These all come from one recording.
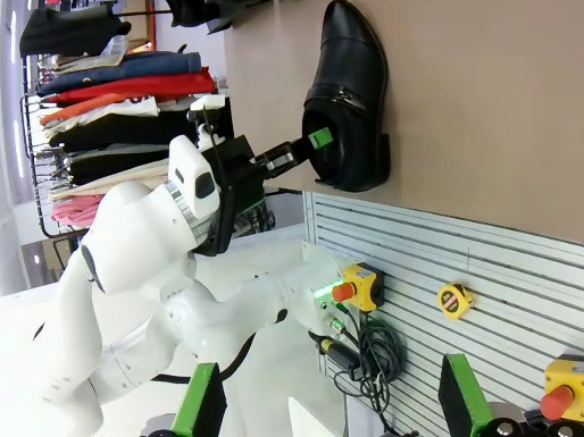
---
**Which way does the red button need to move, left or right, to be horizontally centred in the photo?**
left

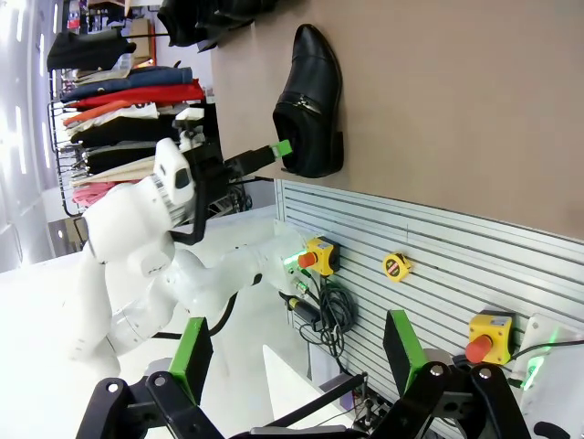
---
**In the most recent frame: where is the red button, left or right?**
right

